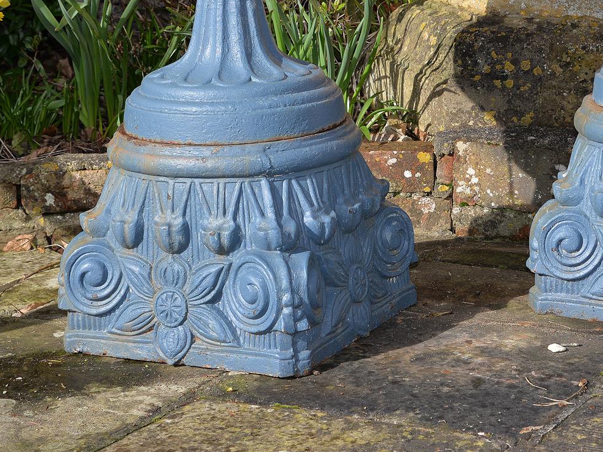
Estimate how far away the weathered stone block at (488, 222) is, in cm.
380.3
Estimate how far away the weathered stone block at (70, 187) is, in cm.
377.3
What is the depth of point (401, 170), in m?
3.820
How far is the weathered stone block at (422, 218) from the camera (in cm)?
383.6
